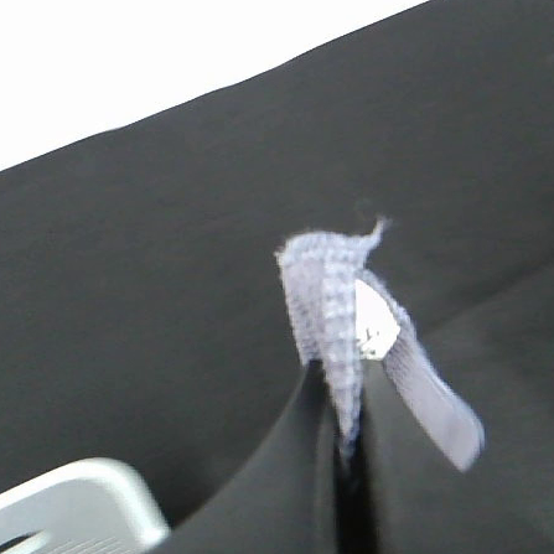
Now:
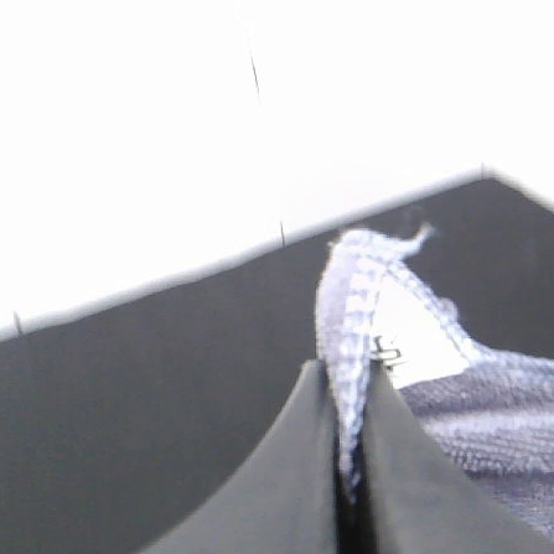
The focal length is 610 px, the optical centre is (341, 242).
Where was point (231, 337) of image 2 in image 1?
[274, 141]
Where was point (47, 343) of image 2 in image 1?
[102, 155]
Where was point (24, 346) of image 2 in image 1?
[80, 158]
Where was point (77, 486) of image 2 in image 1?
[176, 265]
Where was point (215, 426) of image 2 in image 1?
[281, 214]
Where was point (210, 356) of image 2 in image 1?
[260, 158]
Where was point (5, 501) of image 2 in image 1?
[117, 280]
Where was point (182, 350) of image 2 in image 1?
[232, 154]
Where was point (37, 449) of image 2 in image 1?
[129, 240]
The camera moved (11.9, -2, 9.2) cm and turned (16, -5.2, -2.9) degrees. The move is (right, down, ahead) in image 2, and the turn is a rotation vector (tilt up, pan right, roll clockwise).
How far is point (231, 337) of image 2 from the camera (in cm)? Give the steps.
Match in image 1: (274, 141)
Lens distortion: small
With the camera's turn undone = (274, 141) rotated by (-16, 5.2, 2.9) degrees = (331, 311)
Shift in x = 331 − 231 = 100 px
Pixels from centre = 331 − 341 = -10 px
Depth = (focal length × move right − pixels from centre × move ahead) ÷ shift = (610 × 11.9 − (-10) × 9.2) ÷ 100 = (7259 − (-92)) ÷ 100 = 7351 ÷ 100 = 73.5 cm
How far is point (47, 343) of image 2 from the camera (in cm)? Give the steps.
Match in image 1: (102, 155)
Lens distortion: small
With the camera's turn undone = (102, 155) rotated by (-16, 5.2, 2.9) degrees = (165, 316)
Shift in x = 165 − 47 = 118 px
Pixels from centre = 165 − 341 = -176 px
Depth = (focal length × move right − pixels from centre × move ahead) ÷ shift = (610 × 11.9 − (-176) × 9.2) ÷ 118 = (7259 − (-1619.2)) ÷ 118 = 8878.2 ÷ 118 = 75.2 cm
